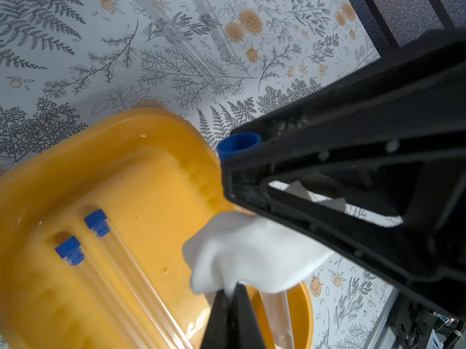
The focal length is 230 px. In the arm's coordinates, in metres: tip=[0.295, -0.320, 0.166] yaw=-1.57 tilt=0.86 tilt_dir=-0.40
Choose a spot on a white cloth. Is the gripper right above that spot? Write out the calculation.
White cloth: at (252, 248)
Where the gripper would land: (167, 265)
Gap right in the image ≈ 0.005 m
Gap up in the image ≈ 0.017 m
Image right, in the arm's axes = (cos(yaw), sin(yaw)) = (cos(-1.57), sin(-1.57)) = (0.001, -1.000)
Image up, in the arm's axes = (-sin(yaw), cos(yaw)) = (1.000, 0.001)
Move = gap right * image right + gap up * image up = 0.005 * (0.001, -1.000) + 0.017 * (1.000, 0.001) = (0.017, -0.005) m
Target = tip + move = (0.295, -0.320) + (0.017, -0.005) = (0.312, -0.325) m
Distance to move = sqrt(0.017^2 + (-0.005)^2) = 0.018 m
Lined up (within 0.02 m)? 0.018 < 0.02, so yes
